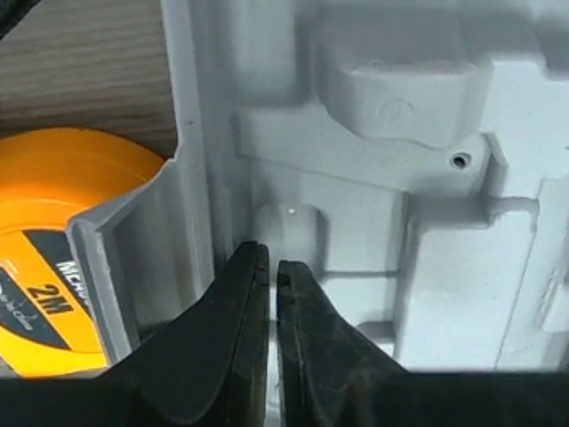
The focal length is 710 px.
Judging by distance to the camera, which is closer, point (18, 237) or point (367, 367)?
point (367, 367)

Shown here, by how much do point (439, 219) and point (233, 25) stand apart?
5.0 cm

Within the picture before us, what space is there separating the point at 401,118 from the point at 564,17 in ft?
0.100

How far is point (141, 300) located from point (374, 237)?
0.048 meters

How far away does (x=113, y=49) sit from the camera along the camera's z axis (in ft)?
0.424

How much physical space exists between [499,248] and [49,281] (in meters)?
0.089

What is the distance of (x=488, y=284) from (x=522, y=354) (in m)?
0.032

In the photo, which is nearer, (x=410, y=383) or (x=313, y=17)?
(x=410, y=383)

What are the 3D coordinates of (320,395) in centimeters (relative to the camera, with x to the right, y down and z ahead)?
(0.4, 1.9, 7.4)

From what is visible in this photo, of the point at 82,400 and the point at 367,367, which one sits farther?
the point at 367,367

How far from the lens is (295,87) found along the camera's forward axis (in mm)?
117

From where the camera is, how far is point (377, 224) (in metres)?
0.136

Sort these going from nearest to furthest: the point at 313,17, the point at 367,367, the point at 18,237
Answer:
the point at 367,367, the point at 313,17, the point at 18,237

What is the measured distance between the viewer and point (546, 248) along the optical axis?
0.136 metres

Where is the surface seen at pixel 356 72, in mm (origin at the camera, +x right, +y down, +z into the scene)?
(10, -20, 100)

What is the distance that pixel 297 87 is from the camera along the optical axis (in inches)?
4.60

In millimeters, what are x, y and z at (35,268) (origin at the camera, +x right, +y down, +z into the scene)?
(-50, 11, 142)

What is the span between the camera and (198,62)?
10.4 centimetres

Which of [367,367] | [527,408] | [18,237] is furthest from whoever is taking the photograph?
[18,237]

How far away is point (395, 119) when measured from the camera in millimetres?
105

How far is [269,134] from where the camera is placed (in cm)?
12.2

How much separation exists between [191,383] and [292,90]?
0.184ft

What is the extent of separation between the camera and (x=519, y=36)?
10.6 cm
